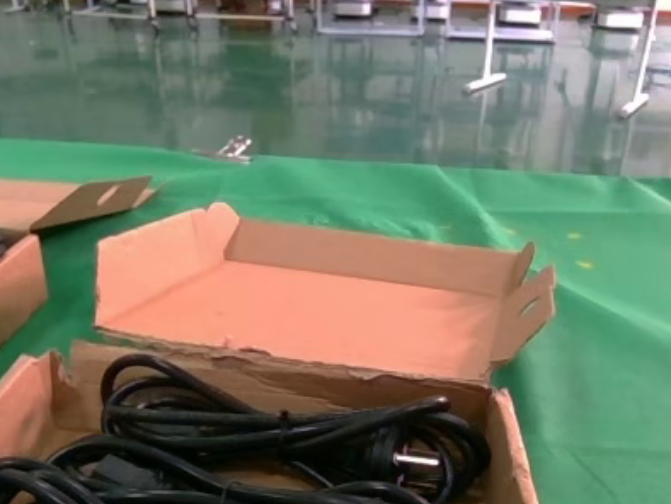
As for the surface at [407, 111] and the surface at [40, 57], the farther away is the surface at [40, 57].
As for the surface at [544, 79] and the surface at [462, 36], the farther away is the surface at [462, 36].
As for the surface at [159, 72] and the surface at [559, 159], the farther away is the surface at [159, 72].
